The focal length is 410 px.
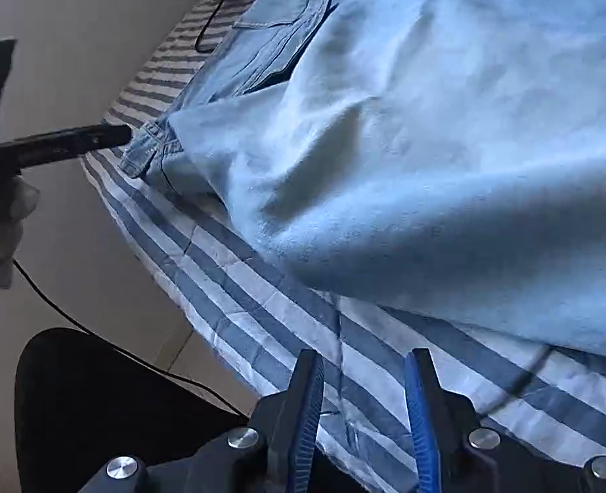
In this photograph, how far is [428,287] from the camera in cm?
15.2

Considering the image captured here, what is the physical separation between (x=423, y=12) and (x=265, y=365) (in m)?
0.213

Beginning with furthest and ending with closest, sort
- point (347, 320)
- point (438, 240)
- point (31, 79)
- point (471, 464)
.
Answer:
point (31, 79) > point (347, 320) > point (438, 240) > point (471, 464)

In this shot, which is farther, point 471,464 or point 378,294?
point 378,294

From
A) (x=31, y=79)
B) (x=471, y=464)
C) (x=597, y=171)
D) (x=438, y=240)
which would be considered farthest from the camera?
(x=31, y=79)

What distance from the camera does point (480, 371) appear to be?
13.4 centimetres

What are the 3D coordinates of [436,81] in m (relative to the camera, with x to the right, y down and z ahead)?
(0.063, -0.081, 0.180)

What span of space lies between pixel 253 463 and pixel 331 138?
0.151 meters

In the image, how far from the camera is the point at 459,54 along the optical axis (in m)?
0.178

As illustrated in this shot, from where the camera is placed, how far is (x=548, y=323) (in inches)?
4.75

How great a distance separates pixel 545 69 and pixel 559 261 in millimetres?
92

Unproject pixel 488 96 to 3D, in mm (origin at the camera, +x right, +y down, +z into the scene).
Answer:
(81, -68, 159)

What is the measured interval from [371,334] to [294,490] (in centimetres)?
10.7

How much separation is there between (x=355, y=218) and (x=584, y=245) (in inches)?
3.38

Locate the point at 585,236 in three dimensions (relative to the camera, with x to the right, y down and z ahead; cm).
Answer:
(9.5, -0.4, 11.3)

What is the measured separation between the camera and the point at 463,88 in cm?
16.9

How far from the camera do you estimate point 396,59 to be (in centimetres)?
20.0

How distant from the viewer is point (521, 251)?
127mm

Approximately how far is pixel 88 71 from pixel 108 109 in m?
0.086

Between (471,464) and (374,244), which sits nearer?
(471,464)

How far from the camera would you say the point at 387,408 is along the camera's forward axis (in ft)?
0.492

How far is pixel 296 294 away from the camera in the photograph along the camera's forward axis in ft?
0.665

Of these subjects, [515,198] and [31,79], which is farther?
[31,79]
